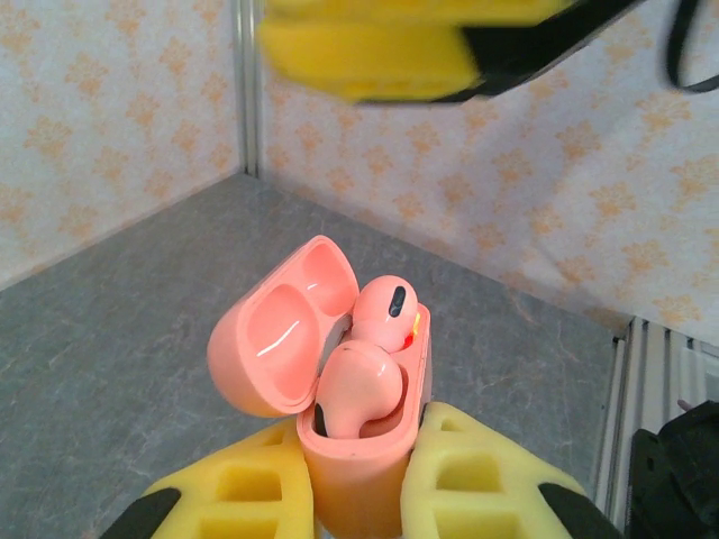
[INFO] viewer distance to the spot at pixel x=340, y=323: 10 cm
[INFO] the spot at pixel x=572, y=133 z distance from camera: 58 cm
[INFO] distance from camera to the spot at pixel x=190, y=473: 7 cm
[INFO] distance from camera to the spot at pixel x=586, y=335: 62 cm
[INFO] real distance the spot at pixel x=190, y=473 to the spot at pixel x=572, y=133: 64 cm
